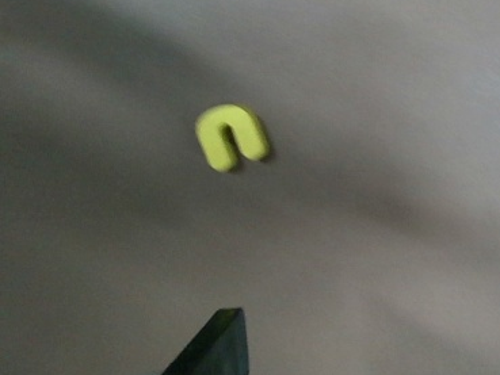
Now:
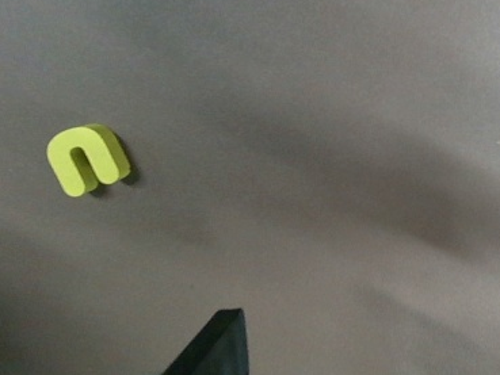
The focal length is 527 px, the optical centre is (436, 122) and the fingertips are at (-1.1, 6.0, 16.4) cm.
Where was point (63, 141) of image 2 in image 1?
[212, 117]
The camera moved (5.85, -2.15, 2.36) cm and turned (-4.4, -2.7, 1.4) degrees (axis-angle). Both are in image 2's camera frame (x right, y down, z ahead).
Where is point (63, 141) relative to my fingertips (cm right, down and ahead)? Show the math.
In image 1: (212, 117)
Lens distortion: small
Corrected for the turn = (212, 117) rotated by (4.4, 2.7, -1.4) degrees = (240, 82)
Disparity in x = 240 − 63 = 177 px
Pixels from centre = 240 − 436 = -196 px
Depth = (focal length × move right − pixels from centre × move ahead) / disparity = (527 × 5.85 − (-196) × 2.36) / 177 = (3082.95 − (-462.56)) / 177 = 3545.51 / 177 = 20.0 cm
Right of the camera ≈ -14.4 cm
Down from the camera ≈ 0.7 cm
Offset = (right, down, depth) − fingertips = (-14.4, 0.7, 20.0) − (-1.1, 6.0, 16.4) = (-13.3, -5.3, 3.6) cm
Between the fingers? no
